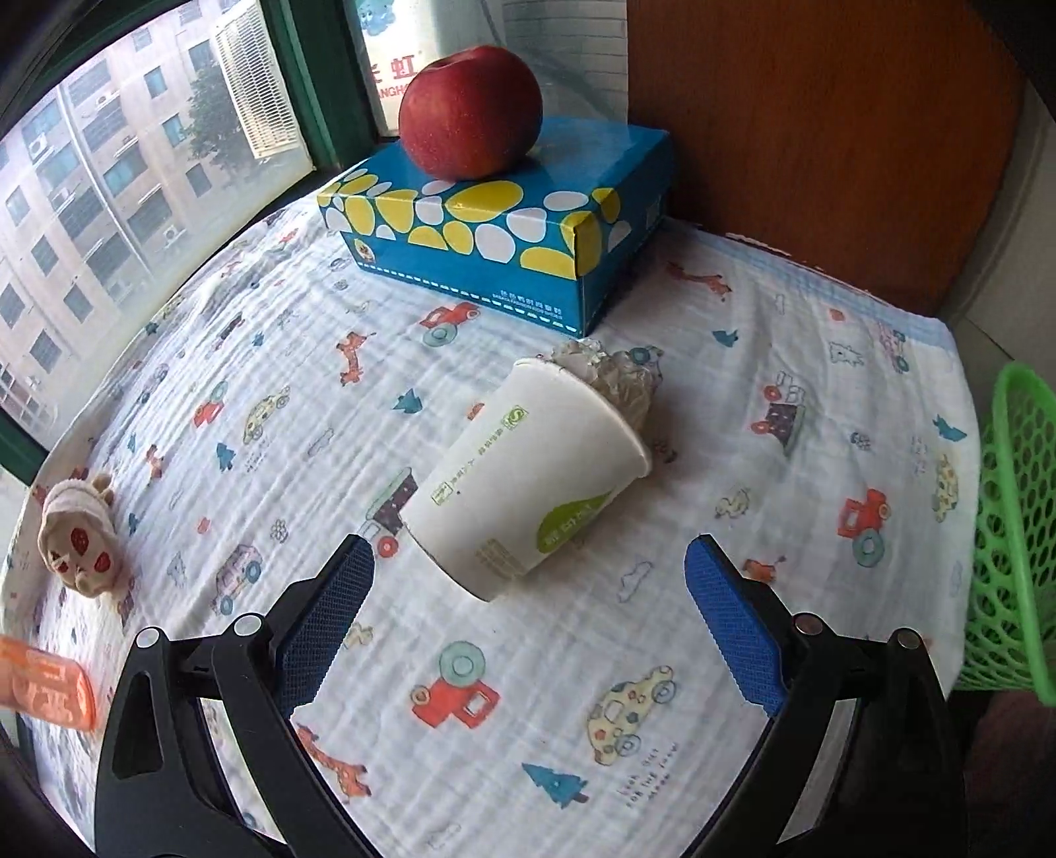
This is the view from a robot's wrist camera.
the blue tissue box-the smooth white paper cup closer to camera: The smooth white paper cup.
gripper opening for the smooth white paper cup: 57 millimetres.
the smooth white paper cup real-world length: 83 millimetres.
